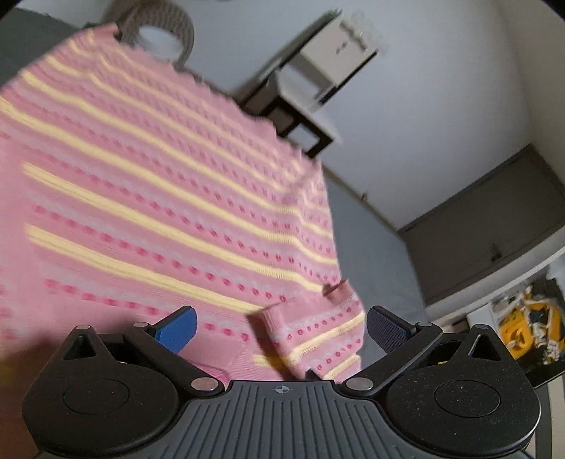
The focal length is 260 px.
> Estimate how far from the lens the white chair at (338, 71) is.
1.250 m
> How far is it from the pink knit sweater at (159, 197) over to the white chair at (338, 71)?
1.478 m
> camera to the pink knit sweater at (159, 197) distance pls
0.228 m
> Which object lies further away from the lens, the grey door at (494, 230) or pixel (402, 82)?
the grey door at (494, 230)
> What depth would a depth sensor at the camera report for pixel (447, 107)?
1.488 m
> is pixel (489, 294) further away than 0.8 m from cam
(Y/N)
Y
